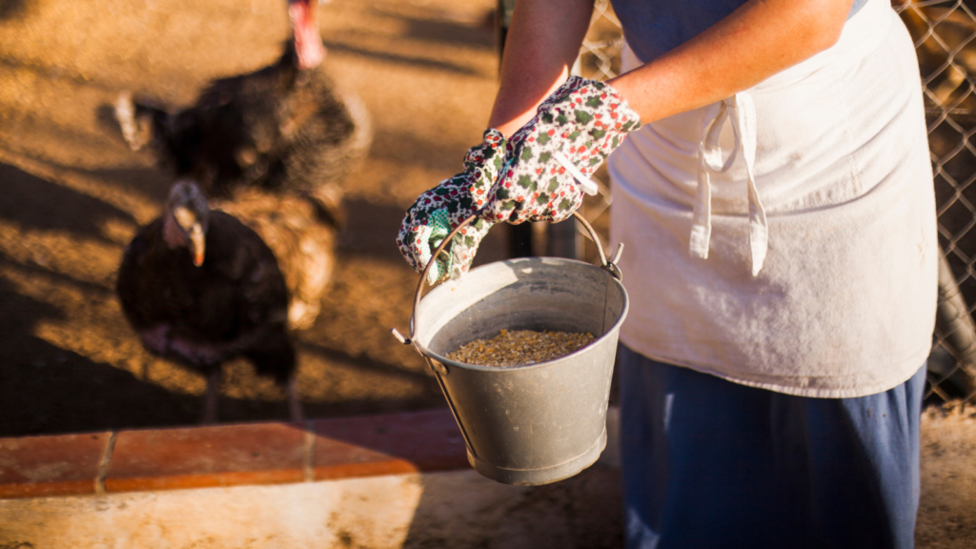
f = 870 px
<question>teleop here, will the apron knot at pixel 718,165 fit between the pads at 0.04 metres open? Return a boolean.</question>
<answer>false</answer>
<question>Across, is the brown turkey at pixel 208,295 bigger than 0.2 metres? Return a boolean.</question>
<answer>true</answer>
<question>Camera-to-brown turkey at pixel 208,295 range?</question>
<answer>about 1.868 metres</answer>
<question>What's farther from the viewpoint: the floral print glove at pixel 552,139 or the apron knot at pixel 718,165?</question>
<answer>the apron knot</answer>
